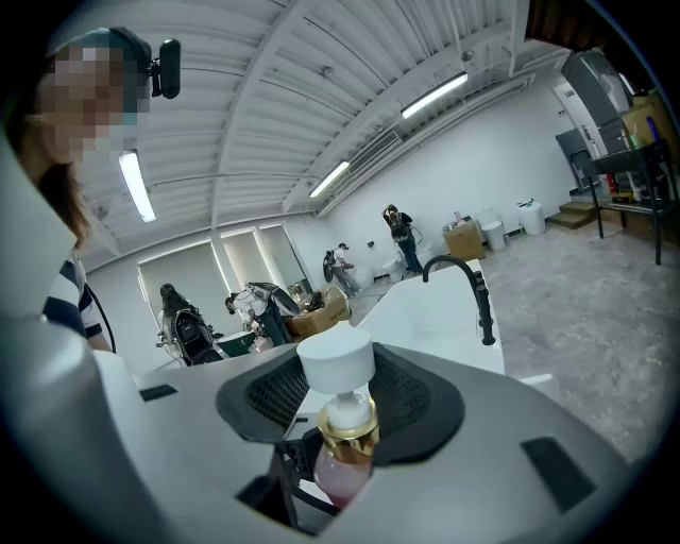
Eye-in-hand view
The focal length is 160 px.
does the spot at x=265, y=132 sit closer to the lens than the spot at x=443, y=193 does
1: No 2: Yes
2
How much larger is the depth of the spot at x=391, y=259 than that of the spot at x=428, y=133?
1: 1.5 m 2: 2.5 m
1
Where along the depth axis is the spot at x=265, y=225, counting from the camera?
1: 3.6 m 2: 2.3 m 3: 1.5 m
1
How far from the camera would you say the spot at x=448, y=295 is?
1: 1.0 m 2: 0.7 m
1
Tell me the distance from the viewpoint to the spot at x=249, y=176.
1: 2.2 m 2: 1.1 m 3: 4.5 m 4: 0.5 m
1
